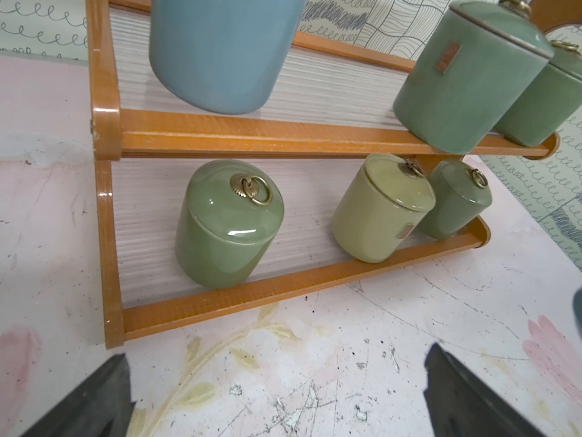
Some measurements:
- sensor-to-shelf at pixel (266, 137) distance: 6.8 inches
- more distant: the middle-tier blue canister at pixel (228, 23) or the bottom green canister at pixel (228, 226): the bottom green canister
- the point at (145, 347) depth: 9.2 inches
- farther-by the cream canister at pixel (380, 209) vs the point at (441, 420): 8.0 inches
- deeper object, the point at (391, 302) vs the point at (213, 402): the point at (391, 302)
